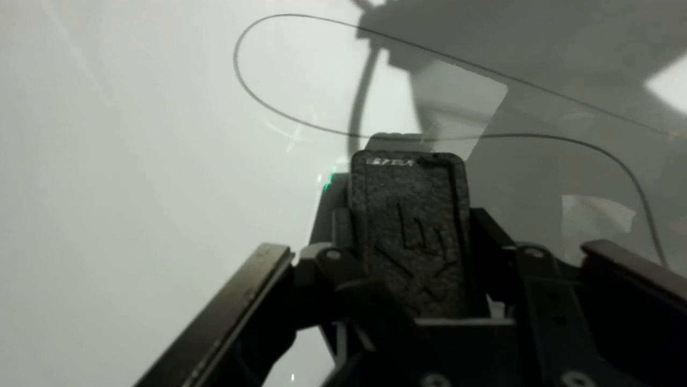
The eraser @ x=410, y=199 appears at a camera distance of 16 centimetres.
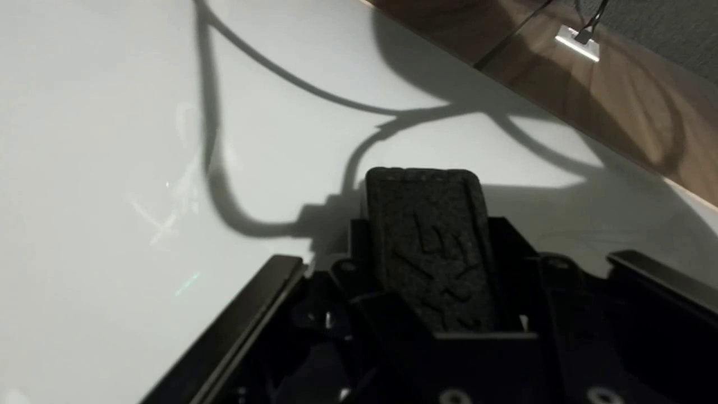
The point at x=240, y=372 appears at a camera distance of 8 centimetres.
